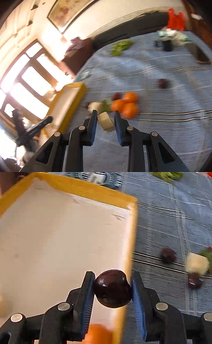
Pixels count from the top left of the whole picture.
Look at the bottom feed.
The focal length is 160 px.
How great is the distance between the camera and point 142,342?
17.5cm

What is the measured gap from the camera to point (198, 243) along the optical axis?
0.300 m

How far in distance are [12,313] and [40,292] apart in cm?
4.8

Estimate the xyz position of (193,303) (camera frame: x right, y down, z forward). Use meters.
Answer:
(0.135, 0.076, 0.216)

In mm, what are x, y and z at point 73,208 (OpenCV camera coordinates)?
(-64, -94, 291)

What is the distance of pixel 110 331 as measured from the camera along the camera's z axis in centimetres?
15.3

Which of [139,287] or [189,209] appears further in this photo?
[189,209]

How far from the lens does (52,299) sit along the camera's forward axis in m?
0.186

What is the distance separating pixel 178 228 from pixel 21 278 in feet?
1.031

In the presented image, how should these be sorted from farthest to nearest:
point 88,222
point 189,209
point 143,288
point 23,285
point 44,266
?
point 189,209, point 88,222, point 44,266, point 23,285, point 143,288

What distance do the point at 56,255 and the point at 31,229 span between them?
68mm

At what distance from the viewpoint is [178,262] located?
0.262m

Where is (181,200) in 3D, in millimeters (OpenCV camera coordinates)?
(212, -159, 390)

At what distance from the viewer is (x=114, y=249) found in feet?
0.831

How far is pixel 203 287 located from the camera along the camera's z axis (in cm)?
23.5

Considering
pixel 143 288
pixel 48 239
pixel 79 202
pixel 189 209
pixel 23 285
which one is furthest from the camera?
pixel 189 209

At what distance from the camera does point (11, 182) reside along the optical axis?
1.105 meters

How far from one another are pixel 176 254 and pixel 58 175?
0.279 meters

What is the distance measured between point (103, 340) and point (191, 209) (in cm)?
39.1

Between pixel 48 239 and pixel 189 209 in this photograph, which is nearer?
pixel 48 239

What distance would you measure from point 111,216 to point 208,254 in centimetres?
20.4

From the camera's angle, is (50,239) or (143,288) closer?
(143,288)

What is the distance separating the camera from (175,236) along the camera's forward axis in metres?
0.302
